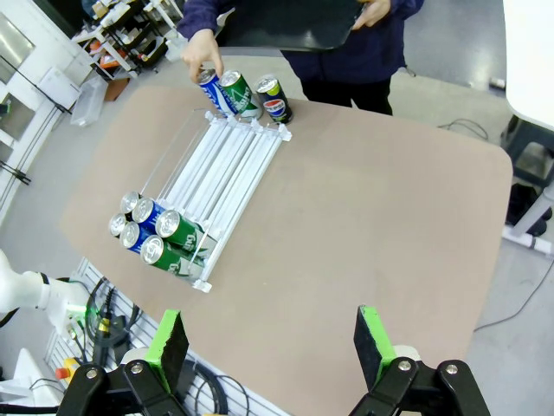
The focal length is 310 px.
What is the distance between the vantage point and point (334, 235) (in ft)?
1.81

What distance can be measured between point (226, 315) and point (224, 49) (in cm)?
250.2

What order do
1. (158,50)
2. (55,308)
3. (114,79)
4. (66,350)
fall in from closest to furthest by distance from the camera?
1. (55,308)
2. (66,350)
3. (158,50)
4. (114,79)

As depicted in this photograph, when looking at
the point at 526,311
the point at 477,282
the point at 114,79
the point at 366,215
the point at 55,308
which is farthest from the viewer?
the point at 114,79

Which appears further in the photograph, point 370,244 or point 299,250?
point 299,250

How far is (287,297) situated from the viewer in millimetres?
536

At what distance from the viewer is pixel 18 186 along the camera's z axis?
3.12m

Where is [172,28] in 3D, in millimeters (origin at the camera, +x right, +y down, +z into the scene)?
(-1089, -1931, 2730)

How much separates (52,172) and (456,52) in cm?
389.7

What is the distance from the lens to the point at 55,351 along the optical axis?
35.00 inches

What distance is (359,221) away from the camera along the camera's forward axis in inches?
21.43

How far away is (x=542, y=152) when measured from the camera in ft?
4.07

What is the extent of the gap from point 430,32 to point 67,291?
2.55m

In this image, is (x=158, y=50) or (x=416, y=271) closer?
(x=416, y=271)

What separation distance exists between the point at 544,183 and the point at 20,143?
4976mm

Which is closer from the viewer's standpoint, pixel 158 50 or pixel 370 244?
pixel 370 244

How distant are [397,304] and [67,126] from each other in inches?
156.38

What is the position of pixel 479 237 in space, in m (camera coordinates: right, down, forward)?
(0.344, 0.039, 0.457)

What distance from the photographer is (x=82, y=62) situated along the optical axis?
3.25 meters

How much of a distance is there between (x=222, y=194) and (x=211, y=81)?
256mm

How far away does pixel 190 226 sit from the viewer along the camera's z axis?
0.53 metres

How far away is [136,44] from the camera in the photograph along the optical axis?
2.43 metres

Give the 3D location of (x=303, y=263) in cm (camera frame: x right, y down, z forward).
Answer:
(4.6, 8.8, 55.1)
